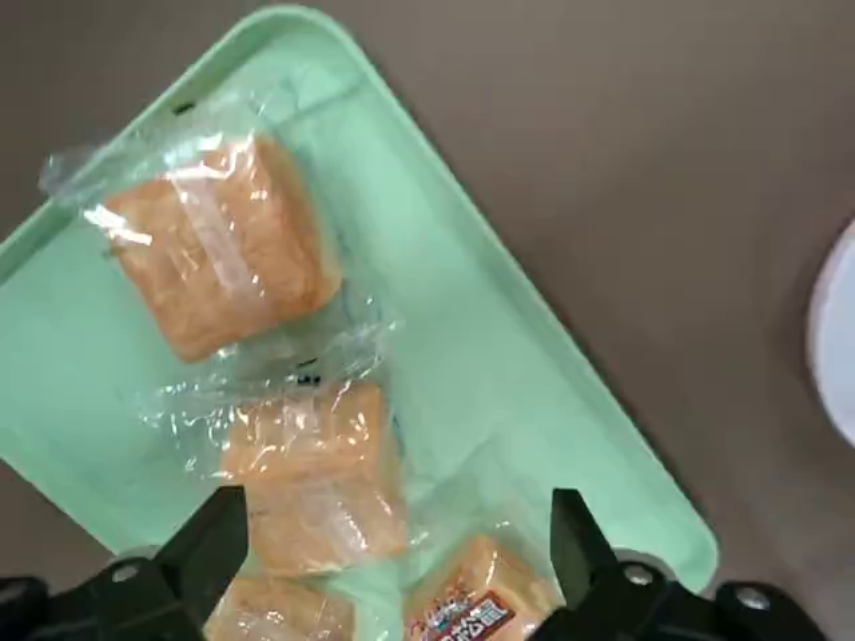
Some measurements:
Query: Which way — left or right — should the gripper slide to line up with the bread pack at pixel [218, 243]?
1) right
2) left
Result: 2
Query: Up or down in the image: which way must the bread pack move to reach the smooth matt mint-green plastic tray at pixel [485, 363]?
1) up
2) down
Result: 2
Query: In this wrist-camera shot, is the smooth matt mint-green plastic tray at pixel [485, 363] to the right or the left of the bread pack?
1) left
2) right
Result: 2
